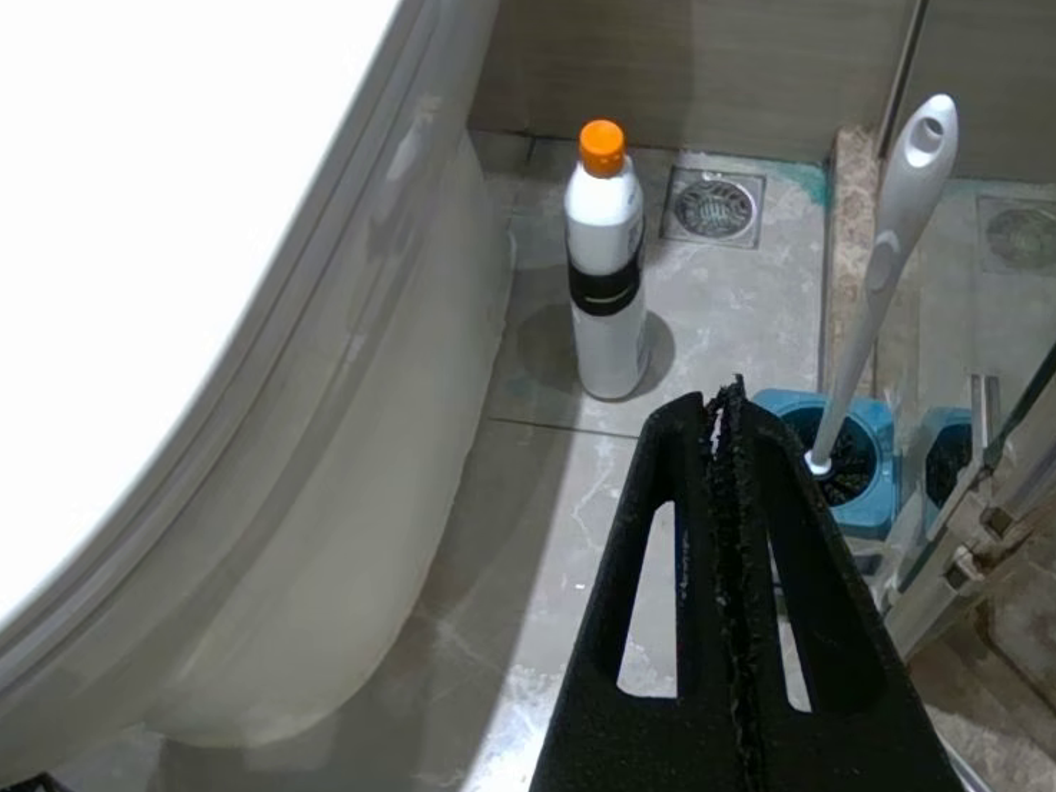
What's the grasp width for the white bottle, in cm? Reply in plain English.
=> A grasp on the white bottle requires a jaw opening of about 5cm.
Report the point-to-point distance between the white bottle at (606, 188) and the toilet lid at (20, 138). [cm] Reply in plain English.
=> Going straight from the white bottle at (606, 188) to the toilet lid at (20, 138) covers 35cm.
